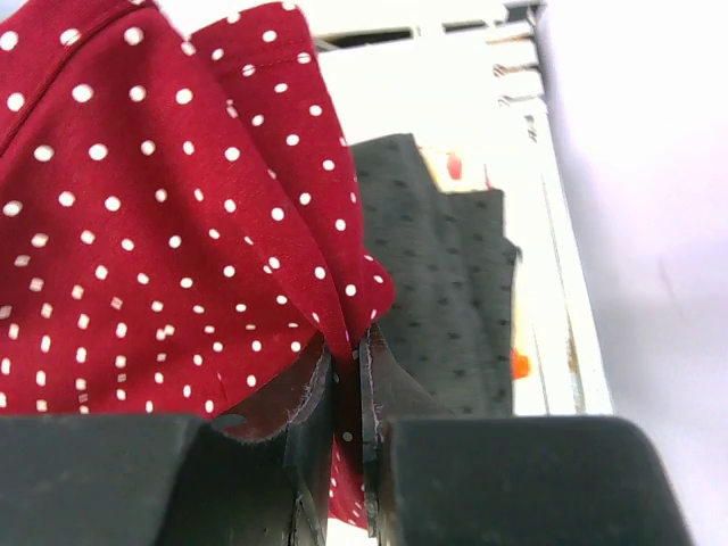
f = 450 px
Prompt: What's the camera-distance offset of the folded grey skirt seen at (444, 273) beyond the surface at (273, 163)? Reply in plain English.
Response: 0.148 m behind.

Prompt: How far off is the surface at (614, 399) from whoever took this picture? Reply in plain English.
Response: Approximately 0.357 m.

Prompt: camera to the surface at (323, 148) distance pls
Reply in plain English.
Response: Looks like 0.143 m.

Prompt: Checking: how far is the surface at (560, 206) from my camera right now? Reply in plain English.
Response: I'd estimate 0.396 m.

